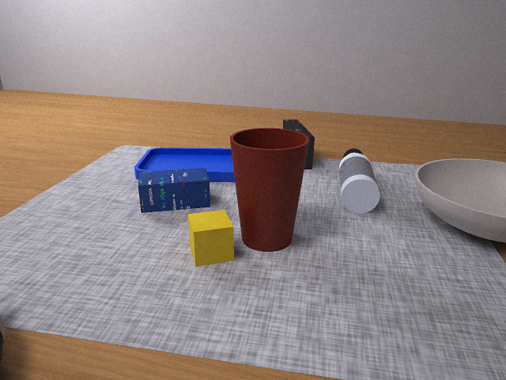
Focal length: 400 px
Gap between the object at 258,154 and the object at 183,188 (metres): 0.068 m
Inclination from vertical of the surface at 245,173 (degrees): 6 deg
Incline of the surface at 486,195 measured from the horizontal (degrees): 31 deg
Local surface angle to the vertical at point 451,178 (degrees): 39 deg
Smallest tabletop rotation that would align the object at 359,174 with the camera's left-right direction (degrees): 80 deg
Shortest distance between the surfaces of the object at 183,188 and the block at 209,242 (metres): 0.083 m
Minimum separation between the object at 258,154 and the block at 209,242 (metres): 0.013 m
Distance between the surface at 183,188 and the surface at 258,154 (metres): 0.152 m
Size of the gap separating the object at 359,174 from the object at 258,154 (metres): 0.080 m
